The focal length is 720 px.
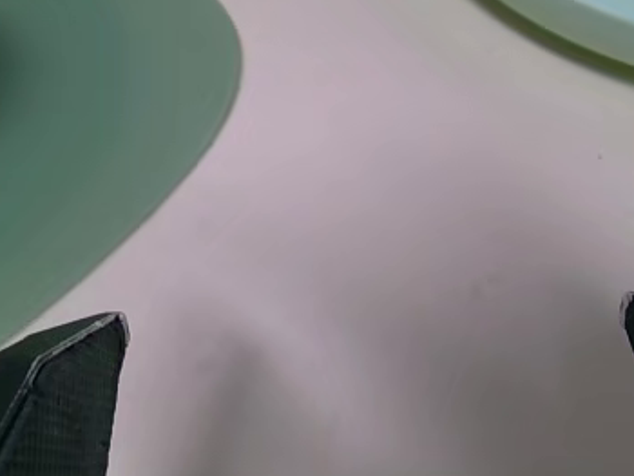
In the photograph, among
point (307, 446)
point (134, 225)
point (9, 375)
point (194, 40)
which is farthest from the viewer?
point (194, 40)

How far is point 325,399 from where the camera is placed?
135 mm

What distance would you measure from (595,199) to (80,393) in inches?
5.05

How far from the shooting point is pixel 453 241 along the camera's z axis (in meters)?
0.16

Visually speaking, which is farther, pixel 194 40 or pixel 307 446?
pixel 194 40

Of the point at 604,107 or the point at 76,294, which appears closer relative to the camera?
the point at 76,294

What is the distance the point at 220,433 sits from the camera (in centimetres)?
13.0

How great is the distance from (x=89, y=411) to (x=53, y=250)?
0.255 ft

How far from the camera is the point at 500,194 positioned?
16.7cm

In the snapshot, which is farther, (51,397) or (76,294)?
(76,294)

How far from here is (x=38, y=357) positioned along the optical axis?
7.5cm

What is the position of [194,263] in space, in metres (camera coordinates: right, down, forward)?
(-0.026, 0.006, 0.154)

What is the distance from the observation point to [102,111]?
179 millimetres

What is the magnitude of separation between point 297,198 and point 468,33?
0.250ft

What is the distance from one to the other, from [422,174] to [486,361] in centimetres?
5.0

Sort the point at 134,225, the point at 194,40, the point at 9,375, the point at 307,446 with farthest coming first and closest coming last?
the point at 194,40, the point at 134,225, the point at 307,446, the point at 9,375

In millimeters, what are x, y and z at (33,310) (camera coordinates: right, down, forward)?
(-58, 15, 144)

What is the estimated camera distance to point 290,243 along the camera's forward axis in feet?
0.52

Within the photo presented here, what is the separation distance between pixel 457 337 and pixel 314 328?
2.9 centimetres

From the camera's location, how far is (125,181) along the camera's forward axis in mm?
166

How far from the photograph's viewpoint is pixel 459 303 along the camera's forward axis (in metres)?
0.15

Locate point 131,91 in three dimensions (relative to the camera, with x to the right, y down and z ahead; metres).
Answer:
(-0.047, -0.037, 0.184)

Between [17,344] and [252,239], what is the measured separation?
0.08m
